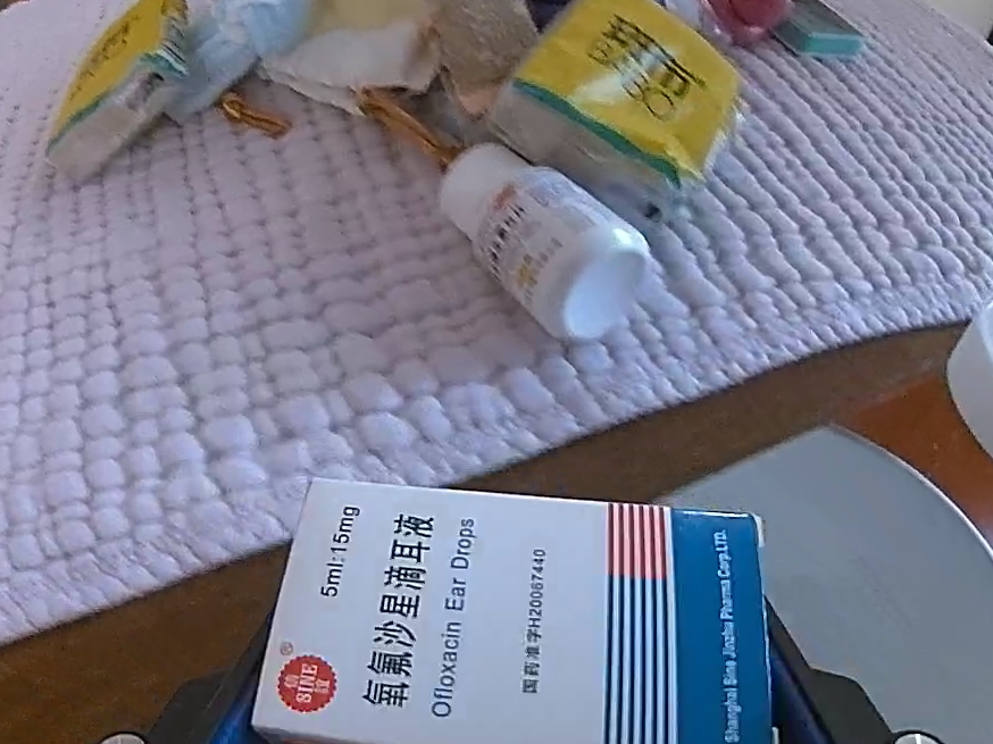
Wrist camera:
Q1. How wide must the gripper open to fit around the white pill bottle at (567, 258)?
A1. 3.0 centimeters

Q2. Estimate the distance that separates the white pill bottle at (567, 258) and the blue face mask at (258, 17).
A2. 14.1 centimeters

Q3. Which is nearer to us in this shot, the blue face mask at (258, 17) or the white pill bottle at (567, 258)?
A3. The white pill bottle

